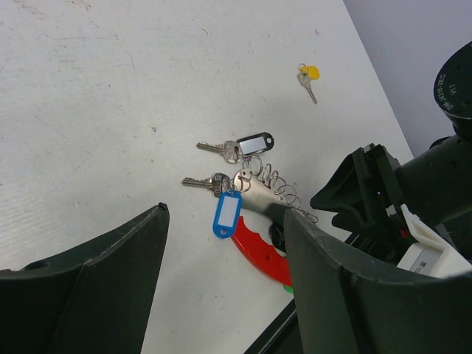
- the blue-capped key grasp width: 2cm
- the blue-capped key z distance from camera: 29cm
- the blue-capped key longest visible dimension: 5cm
